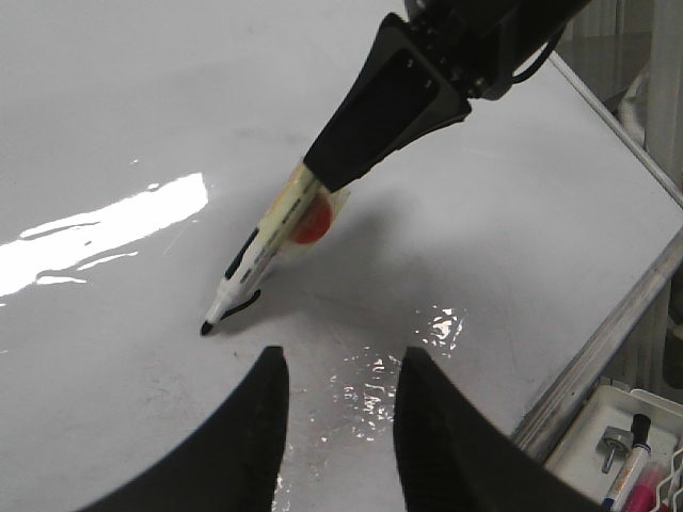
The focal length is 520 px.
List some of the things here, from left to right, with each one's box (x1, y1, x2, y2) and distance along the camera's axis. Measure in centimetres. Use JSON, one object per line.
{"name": "white plastic tray", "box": [546, 386, 683, 502], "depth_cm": 49.7}
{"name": "metal screw", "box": [601, 427, 634, 474], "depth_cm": 49.7}

